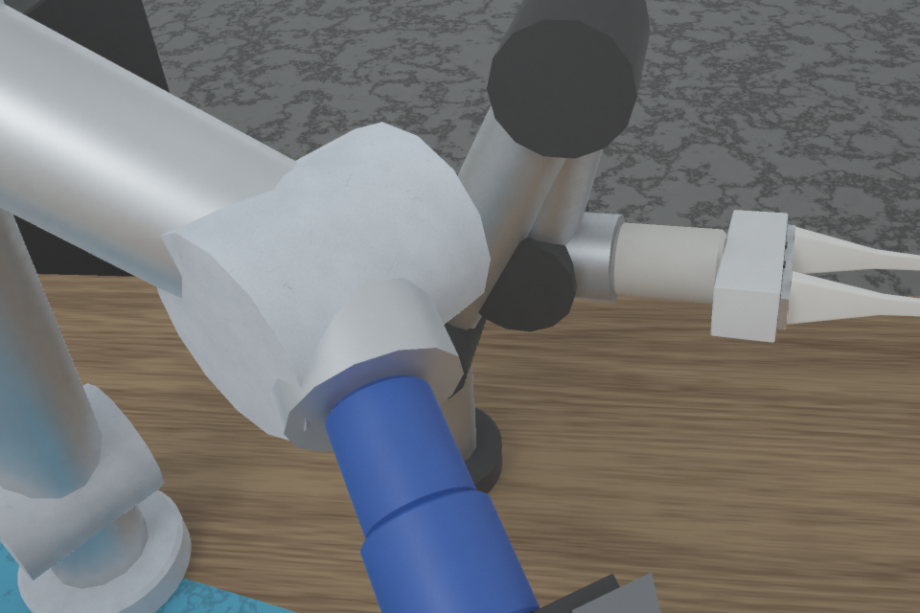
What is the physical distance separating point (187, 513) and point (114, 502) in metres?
0.149

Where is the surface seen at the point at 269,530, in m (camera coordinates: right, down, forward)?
(-0.175, 0.206, 0.759)

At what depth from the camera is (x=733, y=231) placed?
0.607 m

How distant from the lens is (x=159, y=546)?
71.0 centimetres

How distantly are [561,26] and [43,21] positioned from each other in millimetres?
1324

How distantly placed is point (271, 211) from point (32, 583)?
52.7 centimetres

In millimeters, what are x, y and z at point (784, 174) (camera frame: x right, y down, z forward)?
(1129, -459, 2865)

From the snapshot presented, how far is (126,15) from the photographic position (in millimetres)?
1725

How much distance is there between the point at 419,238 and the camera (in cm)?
35.6

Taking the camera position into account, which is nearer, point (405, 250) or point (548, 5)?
point (405, 250)

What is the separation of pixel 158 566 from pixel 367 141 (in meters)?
0.484

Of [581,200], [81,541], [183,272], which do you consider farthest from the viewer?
[81,541]

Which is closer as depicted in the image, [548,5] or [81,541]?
[548,5]

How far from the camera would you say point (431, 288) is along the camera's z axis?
1.193 ft

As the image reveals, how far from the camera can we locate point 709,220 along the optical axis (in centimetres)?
268.1

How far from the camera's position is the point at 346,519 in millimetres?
763

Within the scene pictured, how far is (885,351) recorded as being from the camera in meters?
0.891

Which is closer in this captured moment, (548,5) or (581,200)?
(548,5)

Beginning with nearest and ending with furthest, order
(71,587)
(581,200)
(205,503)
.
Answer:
(581,200) < (71,587) < (205,503)

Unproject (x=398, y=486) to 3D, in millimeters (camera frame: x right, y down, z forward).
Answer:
(-23, 68, 309)

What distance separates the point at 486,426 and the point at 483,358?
13.5 cm

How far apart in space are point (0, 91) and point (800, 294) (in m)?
0.462

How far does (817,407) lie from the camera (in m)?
0.836
